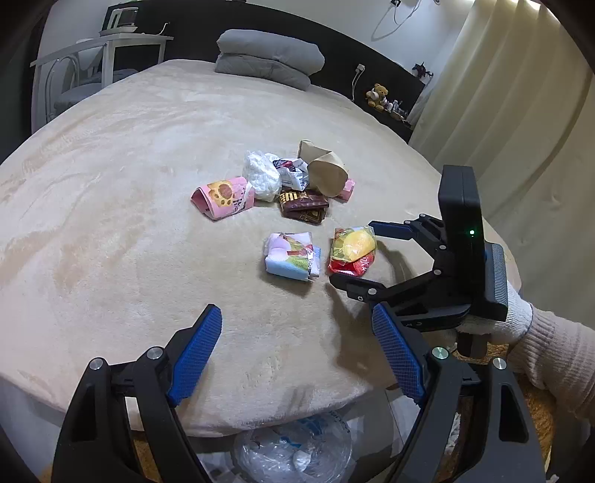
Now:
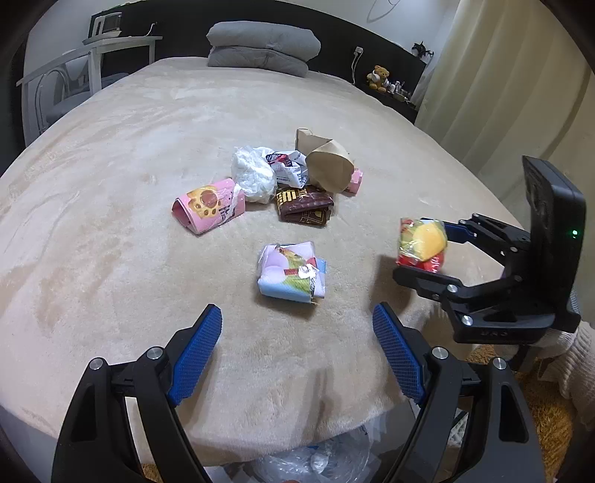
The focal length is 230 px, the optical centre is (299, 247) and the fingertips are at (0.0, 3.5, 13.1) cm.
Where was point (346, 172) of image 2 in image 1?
[341, 180]
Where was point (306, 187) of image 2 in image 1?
[306, 190]
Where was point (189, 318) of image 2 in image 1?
[204, 288]
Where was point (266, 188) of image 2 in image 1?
[273, 188]
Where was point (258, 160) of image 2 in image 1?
[267, 164]
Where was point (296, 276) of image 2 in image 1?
[297, 257]
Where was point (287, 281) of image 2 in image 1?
[289, 260]
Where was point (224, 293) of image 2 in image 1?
[236, 268]
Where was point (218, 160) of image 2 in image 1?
[229, 161]
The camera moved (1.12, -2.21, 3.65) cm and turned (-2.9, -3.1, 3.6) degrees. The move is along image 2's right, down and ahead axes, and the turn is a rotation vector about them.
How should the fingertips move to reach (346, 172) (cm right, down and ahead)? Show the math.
In image 1: (341, 180)
Lens distortion: small
Corrected for the turn = (341, 180) rotated by (2.9, 3.1, -3.6) degrees = (350, 163)
Disparity in y = 163 - 172 = -9 px, too small to triangulate
Depth by eye ≈ 21.9 cm
Right of the camera ≈ 4.7 cm
Down from the camera ≈ -7.6 cm
From the fingertips = (right, down, depth) - fingertips = (4.7, -7.6, 21.9) - (0.0, 3.5, 13.1) = (4.7, -11.1, 8.8) cm
Between the fingers? no
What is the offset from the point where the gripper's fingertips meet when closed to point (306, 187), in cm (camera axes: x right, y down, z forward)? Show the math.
In image 1: (306, 190)
Lens distortion: small
Corrected for the turn = (306, 190) rotated by (2.9, 3.1, -3.6) degrees = (315, 177)
Disparity in y = 177 - 187 = -10 px
Pixels from centre = 177 - 247 = -70 px
Depth = (focal length * move down - pixels from centre * move ahead) / disparity = (230 * (-2.21) - (-70) * 3.65) / (-10) = (-508.3 - (-255.5)) / (-10) = -252.8 / (-10) = 25.3 cm
Right of the camera ≈ 0.8 cm
Down from the camera ≈ -6.8 cm
From the fingertips = (right, down, depth) - fingertips = (0.8, -6.8, 25.3) - (0.0, 3.5, 13.1) = (0.8, -10.3, 12.2) cm
Between the fingers? no
